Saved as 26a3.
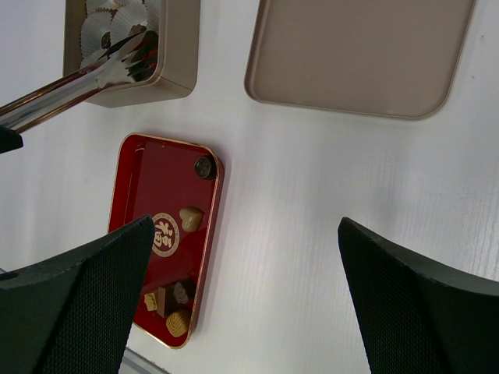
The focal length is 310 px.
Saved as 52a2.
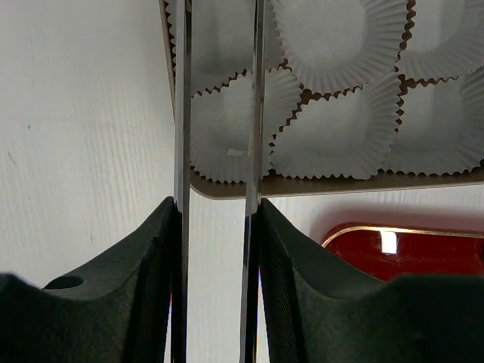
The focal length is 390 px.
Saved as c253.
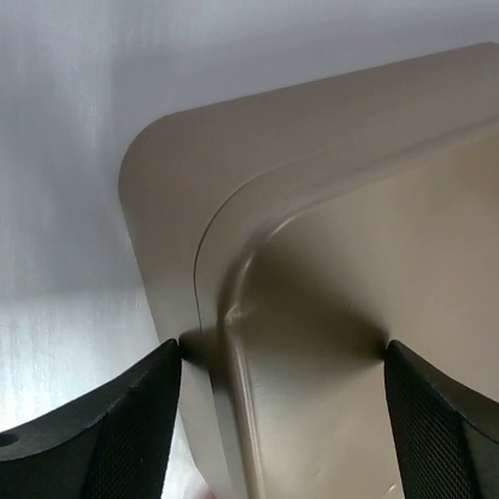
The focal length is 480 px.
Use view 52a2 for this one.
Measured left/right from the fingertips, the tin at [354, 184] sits 8 centimetres to the right.
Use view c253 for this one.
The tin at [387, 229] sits 11 centimetres from the camera.
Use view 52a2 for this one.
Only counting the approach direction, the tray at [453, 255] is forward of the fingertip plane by 5 centimetres.
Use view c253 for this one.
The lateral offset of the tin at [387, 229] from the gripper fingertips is 3 centimetres to the right.
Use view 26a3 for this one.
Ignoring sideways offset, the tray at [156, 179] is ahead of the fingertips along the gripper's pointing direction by 18 centimetres.
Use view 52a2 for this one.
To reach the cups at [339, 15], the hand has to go right.
